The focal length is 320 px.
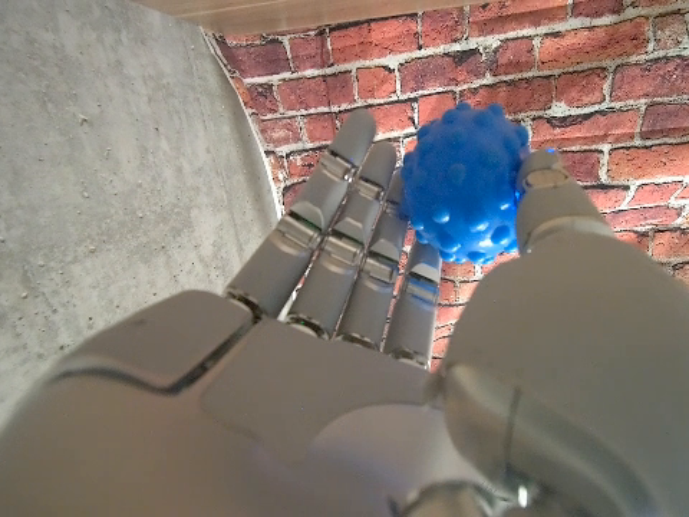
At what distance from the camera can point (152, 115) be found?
0.52 meters

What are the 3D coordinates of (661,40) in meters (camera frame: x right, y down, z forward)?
(0.562, -0.356, 0.518)

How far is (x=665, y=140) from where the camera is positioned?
545 mm

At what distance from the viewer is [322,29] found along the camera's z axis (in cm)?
68.3

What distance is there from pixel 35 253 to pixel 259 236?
1.468 feet

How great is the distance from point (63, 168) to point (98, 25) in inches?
7.16

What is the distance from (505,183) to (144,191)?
1.714 ft

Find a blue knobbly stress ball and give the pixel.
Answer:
(467, 181)

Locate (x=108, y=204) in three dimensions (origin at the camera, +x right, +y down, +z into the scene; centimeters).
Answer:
(-29.7, -6.2, 44.6)

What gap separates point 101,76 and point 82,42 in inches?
1.33

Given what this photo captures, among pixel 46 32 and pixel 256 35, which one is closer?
pixel 46 32

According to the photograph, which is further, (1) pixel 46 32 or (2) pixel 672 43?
(2) pixel 672 43

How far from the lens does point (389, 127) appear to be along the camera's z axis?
0.73 metres

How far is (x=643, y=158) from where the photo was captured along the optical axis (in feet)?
1.84

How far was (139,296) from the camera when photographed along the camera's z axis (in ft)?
1.59

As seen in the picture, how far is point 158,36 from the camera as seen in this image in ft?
1.75

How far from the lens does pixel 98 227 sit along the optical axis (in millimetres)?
433

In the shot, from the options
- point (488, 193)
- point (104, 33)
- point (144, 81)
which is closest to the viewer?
point (488, 193)
